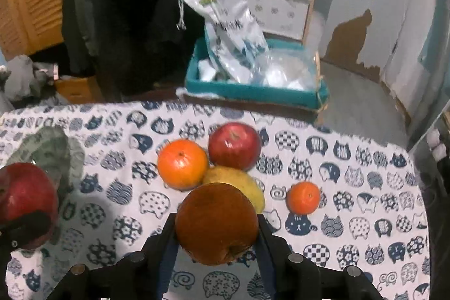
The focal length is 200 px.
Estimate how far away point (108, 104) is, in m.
0.35
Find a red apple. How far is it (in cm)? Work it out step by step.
Pixel: (234, 146)
Opposite edges: (209, 139), (260, 150)
Apparent size = sqrt((260 - 209)^2 + (150 - 139)^2) = 52 px
Physical size: about 6.8 cm
Depth = focal length * physical size / apparent size = 200 * 6.8 / 52 = 26.2 cm
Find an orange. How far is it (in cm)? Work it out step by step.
Pixel: (181, 160)
Opposite edges: (170, 186), (192, 141)
Apparent size = sqrt((192 - 170)^2 + (186 - 141)^2) = 50 px
Physical size: about 6.3 cm
Depth = focal length * physical size / apparent size = 200 * 6.3 / 50 = 25.2 cm
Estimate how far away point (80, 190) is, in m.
0.24
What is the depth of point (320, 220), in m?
0.25
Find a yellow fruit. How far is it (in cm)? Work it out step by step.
Pixel: (237, 178)
Opposite edges: (208, 169), (264, 200)
Apparent size = sqrt((264 - 208)^2 + (200 - 169)^2) = 64 px
Physical size: about 7.4 cm
Depth = focal length * physical size / apparent size = 200 * 7.4 / 64 = 23.1 cm
